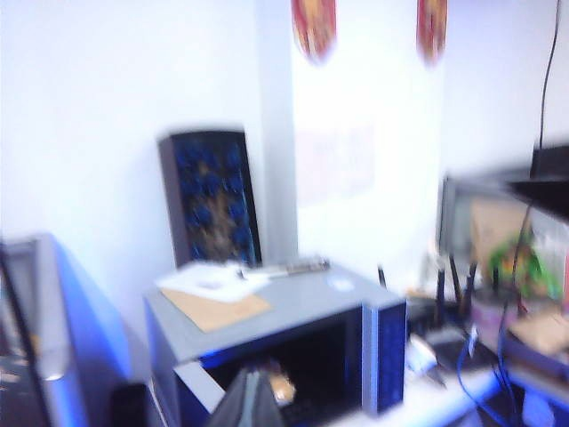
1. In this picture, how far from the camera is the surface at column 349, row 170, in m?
I'd estimate 1.206 m.
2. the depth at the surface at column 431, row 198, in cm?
Looks like 143.6 cm.
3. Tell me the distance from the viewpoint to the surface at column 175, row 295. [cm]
Around 82.7 cm.
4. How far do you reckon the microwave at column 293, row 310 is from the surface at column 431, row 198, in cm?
Roughly 87.1 cm in a straight line.
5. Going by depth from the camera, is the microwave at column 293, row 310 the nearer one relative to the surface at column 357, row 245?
yes
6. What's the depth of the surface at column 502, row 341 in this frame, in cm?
Roughly 103.3 cm from the viewpoint.
